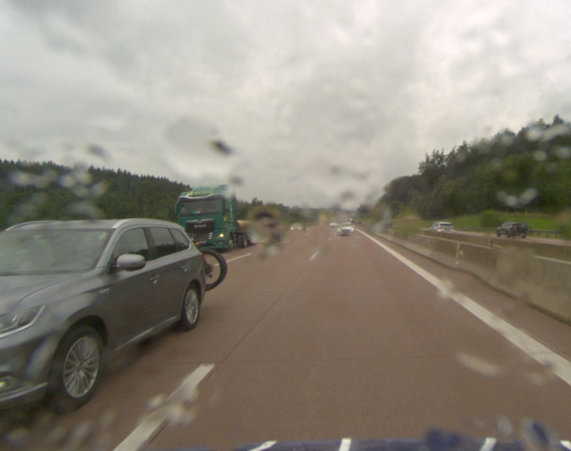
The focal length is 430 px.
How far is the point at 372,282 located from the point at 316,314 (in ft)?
12.0

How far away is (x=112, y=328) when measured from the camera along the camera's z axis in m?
4.43

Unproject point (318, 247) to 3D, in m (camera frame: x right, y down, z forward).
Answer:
(2.29, 1.35, 26.51)

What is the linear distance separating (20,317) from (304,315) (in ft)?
15.6

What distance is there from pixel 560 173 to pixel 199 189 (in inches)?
2643

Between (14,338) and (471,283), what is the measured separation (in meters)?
9.15

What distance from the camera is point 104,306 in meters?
4.42

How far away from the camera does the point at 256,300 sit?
947 cm

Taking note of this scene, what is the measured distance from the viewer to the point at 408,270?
42.5 ft

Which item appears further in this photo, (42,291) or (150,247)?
(150,247)

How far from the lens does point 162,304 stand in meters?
5.59

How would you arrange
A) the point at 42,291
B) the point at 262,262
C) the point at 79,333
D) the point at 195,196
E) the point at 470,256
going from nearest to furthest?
the point at 79,333 → the point at 42,291 → the point at 470,256 → the point at 262,262 → the point at 195,196

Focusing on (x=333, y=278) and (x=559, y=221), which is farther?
(x=559, y=221)

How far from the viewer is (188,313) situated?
6554 mm

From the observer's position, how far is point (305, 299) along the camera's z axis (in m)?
9.31

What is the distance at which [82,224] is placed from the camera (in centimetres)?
4895

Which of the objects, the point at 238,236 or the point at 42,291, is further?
the point at 238,236

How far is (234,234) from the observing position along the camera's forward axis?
83.3ft

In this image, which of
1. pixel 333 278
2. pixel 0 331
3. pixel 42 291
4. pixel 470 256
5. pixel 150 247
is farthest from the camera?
pixel 333 278

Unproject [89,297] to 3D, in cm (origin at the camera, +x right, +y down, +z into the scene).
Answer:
(-180, 68, 436)

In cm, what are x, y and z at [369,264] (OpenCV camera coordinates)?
(313, 142, 1517)

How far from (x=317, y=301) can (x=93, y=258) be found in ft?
13.7

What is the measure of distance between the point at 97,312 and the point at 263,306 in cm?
466
